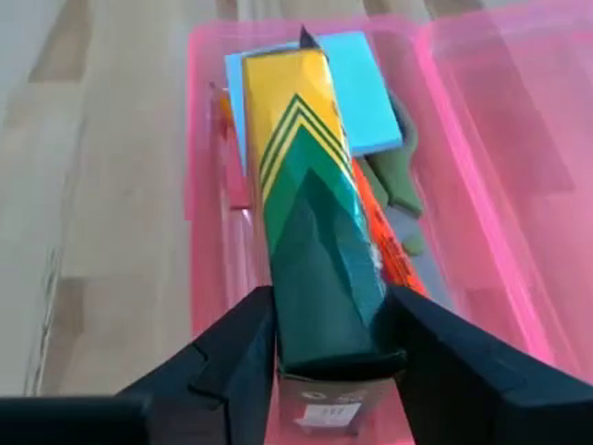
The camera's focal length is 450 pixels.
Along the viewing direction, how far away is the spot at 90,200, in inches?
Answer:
Close to 8.7 inches.
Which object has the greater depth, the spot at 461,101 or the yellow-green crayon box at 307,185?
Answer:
It would be the spot at 461,101.
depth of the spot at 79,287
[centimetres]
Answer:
The depth is 19.8 centimetres.
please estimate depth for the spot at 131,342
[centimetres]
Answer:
The depth is 18.8 centimetres.
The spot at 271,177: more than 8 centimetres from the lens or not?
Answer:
Yes
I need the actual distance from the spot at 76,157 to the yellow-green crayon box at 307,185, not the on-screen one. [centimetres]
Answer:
Around 17.5 centimetres.
